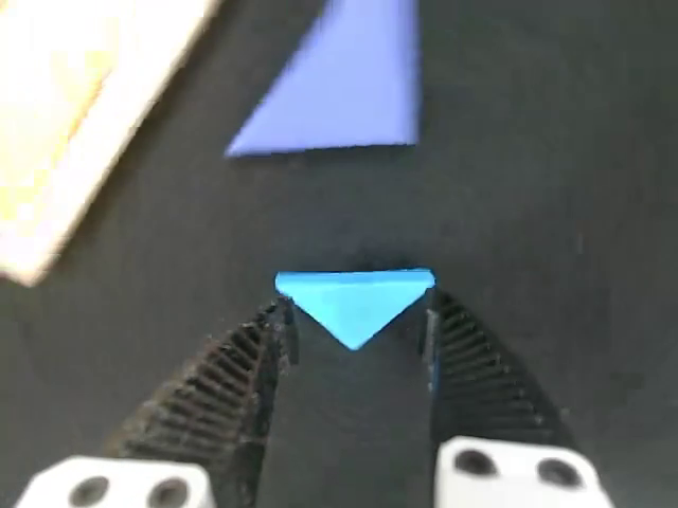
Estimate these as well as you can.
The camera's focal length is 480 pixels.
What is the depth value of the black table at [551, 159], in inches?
5.4 in.
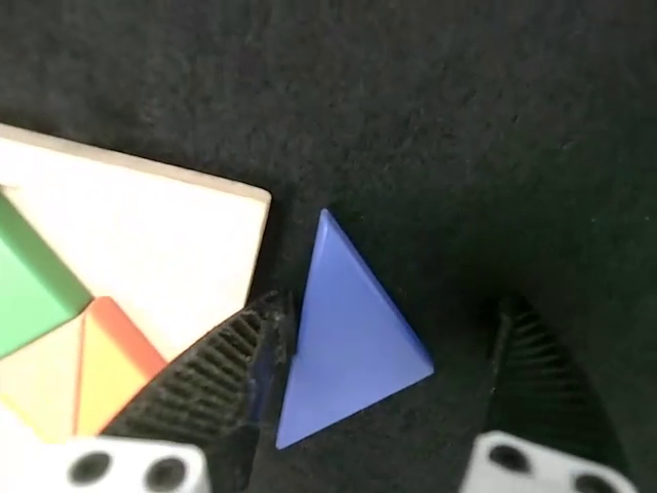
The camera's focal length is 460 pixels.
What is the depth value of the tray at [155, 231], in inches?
4.0 in.
